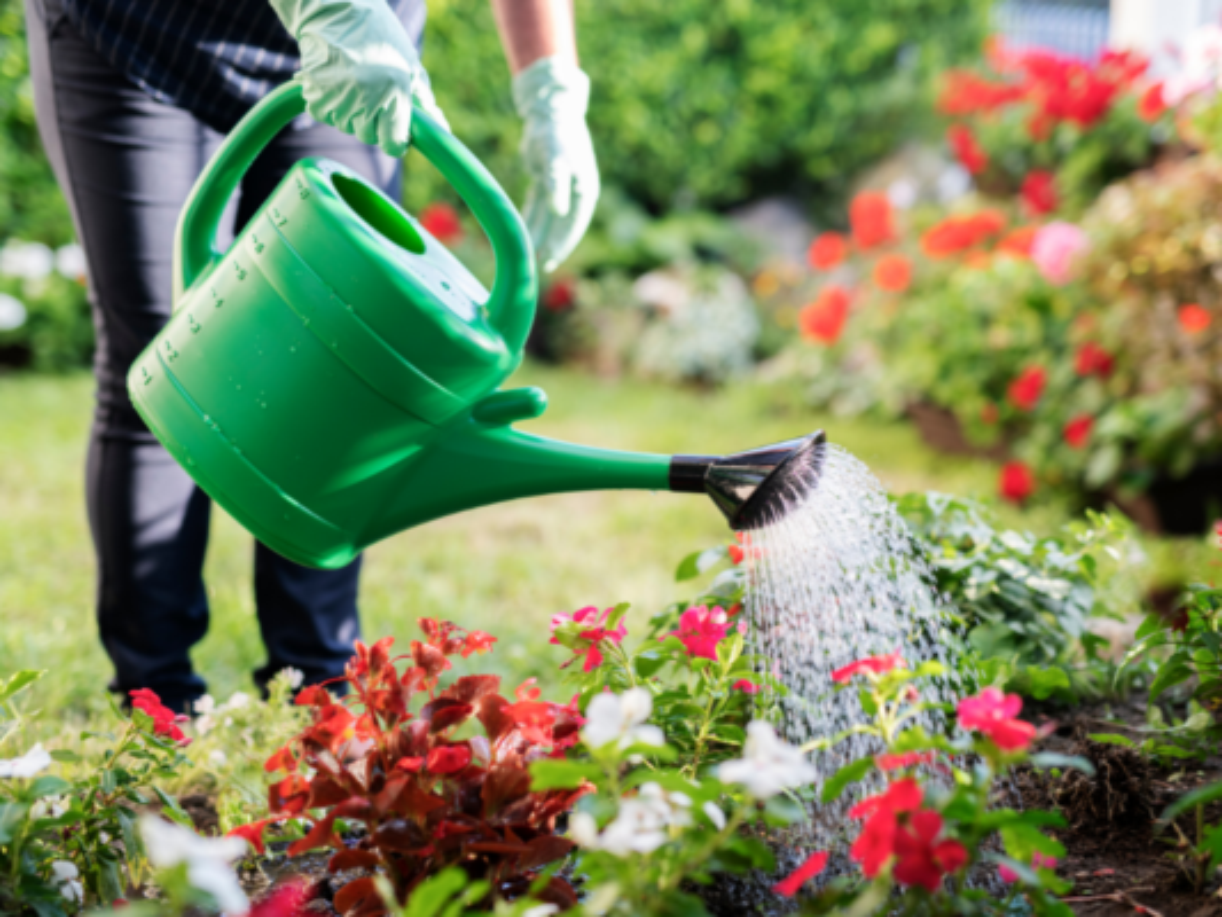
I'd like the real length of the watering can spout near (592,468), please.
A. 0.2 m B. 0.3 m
B
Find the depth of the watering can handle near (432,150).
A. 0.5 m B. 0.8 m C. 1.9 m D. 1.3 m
D
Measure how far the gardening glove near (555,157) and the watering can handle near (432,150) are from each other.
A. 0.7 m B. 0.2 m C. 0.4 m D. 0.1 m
C
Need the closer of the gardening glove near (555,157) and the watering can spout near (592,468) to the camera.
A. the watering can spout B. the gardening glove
A
